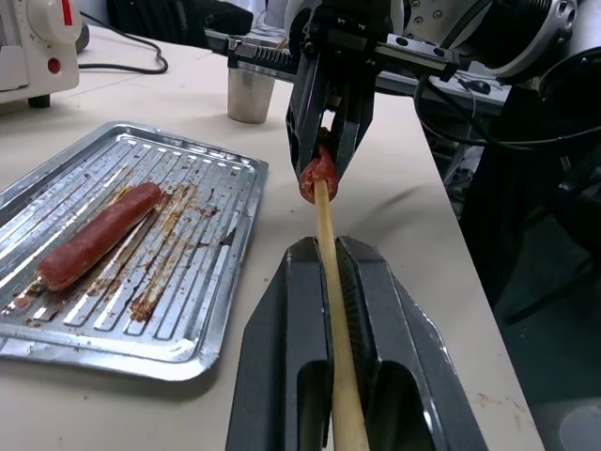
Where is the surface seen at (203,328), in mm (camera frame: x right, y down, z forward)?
(-43, 45, 166)

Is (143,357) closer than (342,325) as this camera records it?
No

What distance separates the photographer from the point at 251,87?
0.404 metres

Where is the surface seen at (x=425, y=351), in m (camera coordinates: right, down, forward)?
(0.021, 0.021, 0.062)

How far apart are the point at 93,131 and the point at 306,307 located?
0.999 ft

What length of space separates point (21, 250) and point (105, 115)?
0.745 ft

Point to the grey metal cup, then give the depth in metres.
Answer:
(250, 91), 0.406 metres

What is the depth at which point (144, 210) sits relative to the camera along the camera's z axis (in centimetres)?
22.2

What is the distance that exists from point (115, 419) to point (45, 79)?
0.313 m

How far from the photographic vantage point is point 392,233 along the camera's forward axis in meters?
0.280

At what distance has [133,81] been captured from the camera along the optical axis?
0.479 metres

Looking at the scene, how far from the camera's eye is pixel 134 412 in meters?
0.133

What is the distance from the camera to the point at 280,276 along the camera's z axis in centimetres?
7.7

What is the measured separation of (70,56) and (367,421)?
396 millimetres

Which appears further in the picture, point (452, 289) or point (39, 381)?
point (452, 289)

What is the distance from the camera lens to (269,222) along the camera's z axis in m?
0.256

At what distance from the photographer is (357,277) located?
0.239 feet

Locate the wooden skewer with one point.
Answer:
[329, 241]

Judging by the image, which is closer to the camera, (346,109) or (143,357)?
(143,357)
